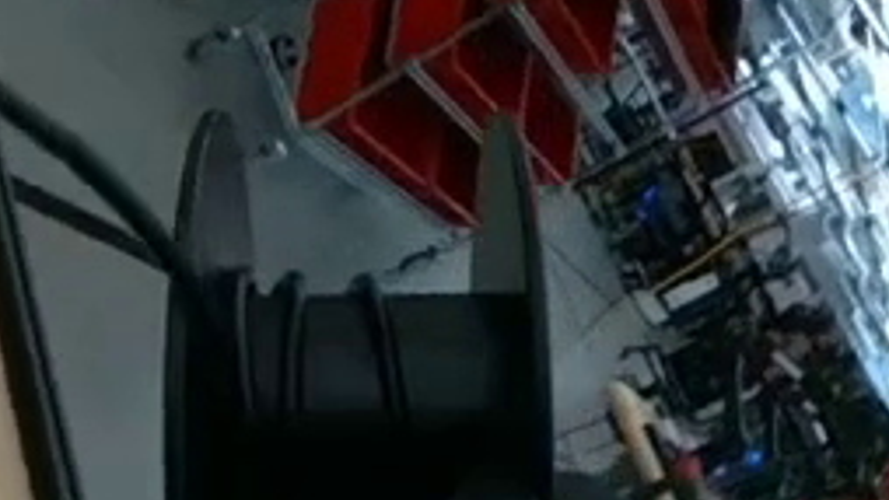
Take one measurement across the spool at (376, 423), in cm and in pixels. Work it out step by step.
True size ≈ 3.9 cm
Edges: (166, 423), (547, 423)
Size in pixels = 547 − 166 = 381 px
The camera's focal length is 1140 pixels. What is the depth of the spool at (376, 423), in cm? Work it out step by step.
Distance from the camera = focal length × true size ÷ size in pixels = 1140 × 3.9 ÷ 381 = 11.7 cm
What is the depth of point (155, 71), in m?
3.071
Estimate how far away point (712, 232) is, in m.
4.695
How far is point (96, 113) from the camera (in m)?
2.643
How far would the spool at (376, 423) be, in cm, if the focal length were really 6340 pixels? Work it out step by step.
Distance from the camera = focal length × true size ÷ size in pixels = 6340 × 3.9 ÷ 381 = 64.9 cm
